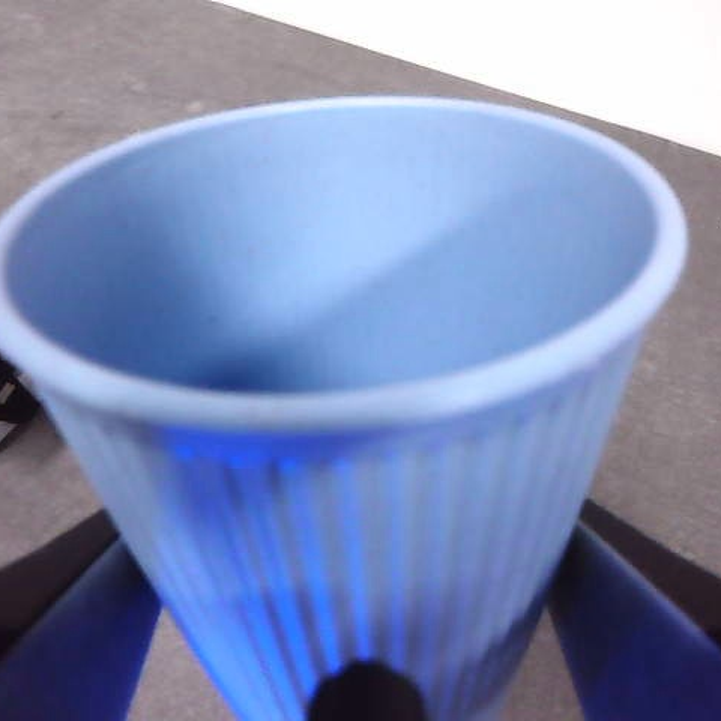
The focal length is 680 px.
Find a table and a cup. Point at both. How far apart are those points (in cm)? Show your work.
Table: pixel (705, 419), depth: about 44.8 cm
Cup: pixel (346, 376), depth: about 13.2 cm
Gap across the image: about 23.4 cm
Depth gap = 44.8 - 13.2 = 31.6 cm
Total distance = sqrt(gap across the image^2 + depth gap^2) = sqrt(23.4^2 + 31.6^2) = 39.3 cm
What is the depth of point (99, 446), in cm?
6.3
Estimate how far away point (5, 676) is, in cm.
7.1
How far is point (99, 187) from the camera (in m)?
0.094
